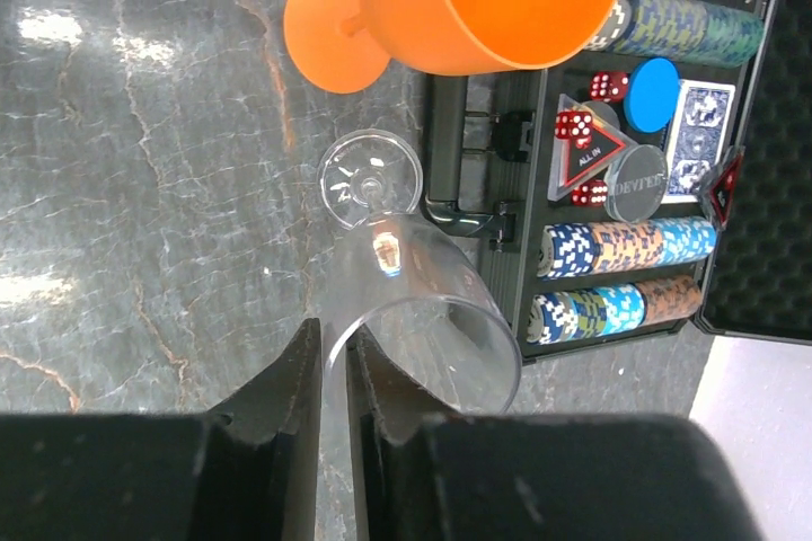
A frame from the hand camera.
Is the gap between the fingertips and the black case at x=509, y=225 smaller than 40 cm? Yes.
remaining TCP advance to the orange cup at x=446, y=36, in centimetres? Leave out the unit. 8.2
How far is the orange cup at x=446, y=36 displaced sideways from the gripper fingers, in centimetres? right 3.7
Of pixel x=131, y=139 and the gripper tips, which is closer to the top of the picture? Pixel x=131, y=139.
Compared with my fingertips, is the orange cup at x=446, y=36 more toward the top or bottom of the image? Top.
